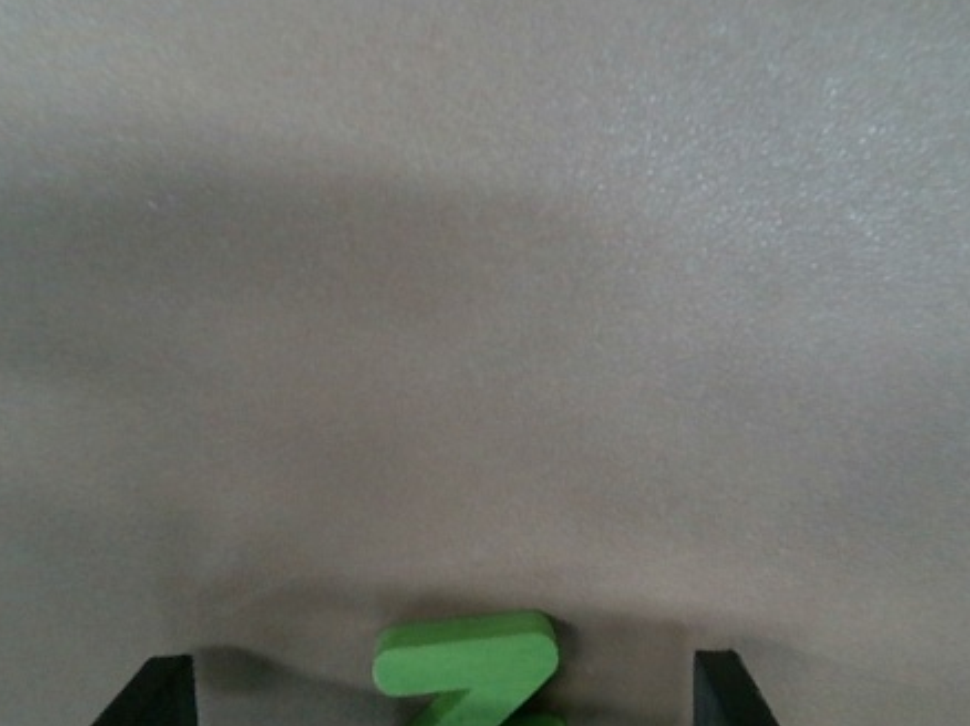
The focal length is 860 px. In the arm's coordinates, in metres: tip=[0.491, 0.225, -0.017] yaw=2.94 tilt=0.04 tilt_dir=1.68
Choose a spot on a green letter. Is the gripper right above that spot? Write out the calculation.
Green letter: at (470, 707)
Where the gripper would land: (444, 669)
Offset right in the image: about 0.005 m
Offset up in the image: about 0.004 m
Image right, in the arm's axes = (cos(yaw), sin(yaw)) = (cos(2.94), sin(2.94)) = (-0.980, 0.200)
Image up, in the arm's axes = (-sin(yaw), cos(yaw)) = (-0.200, -0.980)
Move = offset right * image right + offset up * image up = 0.005 * (-0.980, 0.200) + 0.004 * (-0.200, -0.980) = (-0.006, -0.003) m
Goal = tip + move = (0.491, 0.225) + (-0.006, -0.003) = (0.485, 0.222) m
Length of the move = sqrt((-0.006)^2 + (-0.003)^2) = 0.007 m
Lined up (within 0.02 m)? 0.007 < 0.02, so yes
